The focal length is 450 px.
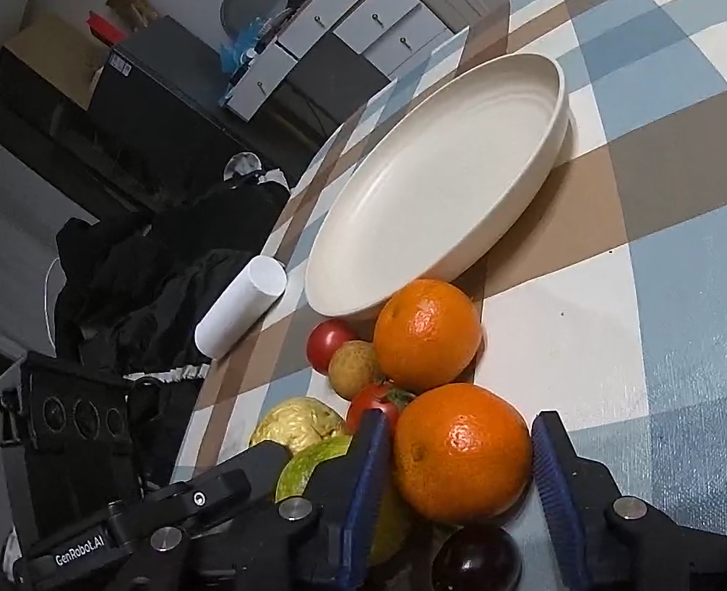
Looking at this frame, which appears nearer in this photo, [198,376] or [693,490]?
[693,490]

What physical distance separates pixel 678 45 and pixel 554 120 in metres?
0.104

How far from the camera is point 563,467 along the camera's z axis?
86 millimetres

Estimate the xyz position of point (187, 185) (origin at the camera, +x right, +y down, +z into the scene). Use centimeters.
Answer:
(-105.1, -63.5, 240.2)

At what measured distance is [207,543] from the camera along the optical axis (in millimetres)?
75

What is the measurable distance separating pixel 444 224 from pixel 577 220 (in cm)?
9.2

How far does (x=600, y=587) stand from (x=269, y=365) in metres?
0.323

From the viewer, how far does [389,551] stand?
0.440 ft

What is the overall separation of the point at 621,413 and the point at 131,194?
3.115m

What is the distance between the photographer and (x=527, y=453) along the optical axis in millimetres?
113

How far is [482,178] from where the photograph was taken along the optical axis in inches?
9.62

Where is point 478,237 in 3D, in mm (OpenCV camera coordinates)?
(46, -24, 174)

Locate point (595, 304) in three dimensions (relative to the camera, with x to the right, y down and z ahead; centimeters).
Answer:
(8.0, 0.3, 13.9)

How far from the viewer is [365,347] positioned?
0.684 feet

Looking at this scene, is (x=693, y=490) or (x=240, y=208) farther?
(x=240, y=208)

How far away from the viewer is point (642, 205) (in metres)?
0.142

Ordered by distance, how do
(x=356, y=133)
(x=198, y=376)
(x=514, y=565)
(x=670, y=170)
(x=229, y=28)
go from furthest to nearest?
(x=229, y=28), (x=198, y=376), (x=356, y=133), (x=670, y=170), (x=514, y=565)

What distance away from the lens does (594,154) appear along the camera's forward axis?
0.179 m

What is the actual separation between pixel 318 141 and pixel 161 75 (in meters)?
0.977

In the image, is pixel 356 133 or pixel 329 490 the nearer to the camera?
pixel 329 490

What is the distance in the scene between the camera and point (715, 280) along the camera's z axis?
103mm

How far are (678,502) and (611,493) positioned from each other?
0.032 metres

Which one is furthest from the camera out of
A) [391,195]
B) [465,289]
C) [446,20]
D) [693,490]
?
[446,20]
